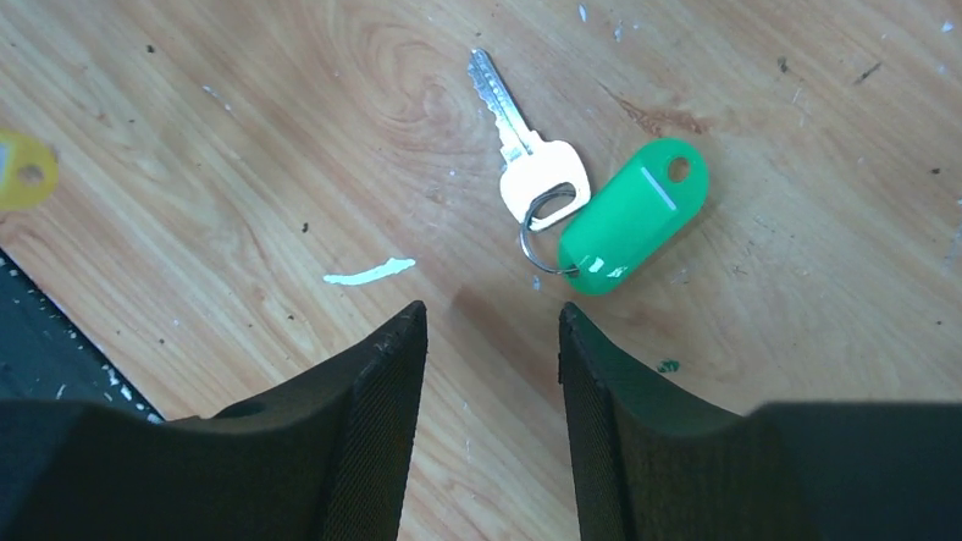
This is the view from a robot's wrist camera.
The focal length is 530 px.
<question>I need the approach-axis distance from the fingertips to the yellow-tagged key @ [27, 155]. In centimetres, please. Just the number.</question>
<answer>7.5</answer>
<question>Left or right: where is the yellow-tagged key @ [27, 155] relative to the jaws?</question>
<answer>left</answer>
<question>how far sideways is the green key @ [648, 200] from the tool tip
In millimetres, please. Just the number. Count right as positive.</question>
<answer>+39</answer>
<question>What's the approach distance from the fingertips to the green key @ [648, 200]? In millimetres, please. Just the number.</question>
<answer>9</answer>
